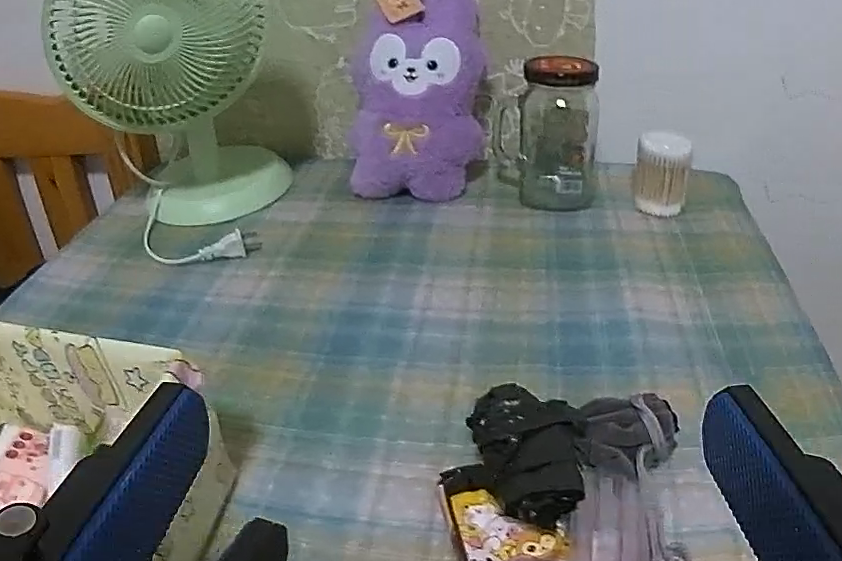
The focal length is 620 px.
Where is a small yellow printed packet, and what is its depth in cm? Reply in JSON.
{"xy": [510, 542], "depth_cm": 26.3}
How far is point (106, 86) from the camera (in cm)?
48.0
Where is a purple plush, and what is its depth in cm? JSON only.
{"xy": [415, 98], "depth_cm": 59.0}
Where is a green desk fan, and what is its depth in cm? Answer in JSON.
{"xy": [158, 57], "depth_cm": 47.4}
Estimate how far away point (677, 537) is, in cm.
27.7
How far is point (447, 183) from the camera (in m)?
0.620
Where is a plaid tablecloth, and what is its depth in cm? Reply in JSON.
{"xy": [418, 309], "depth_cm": 46.7}
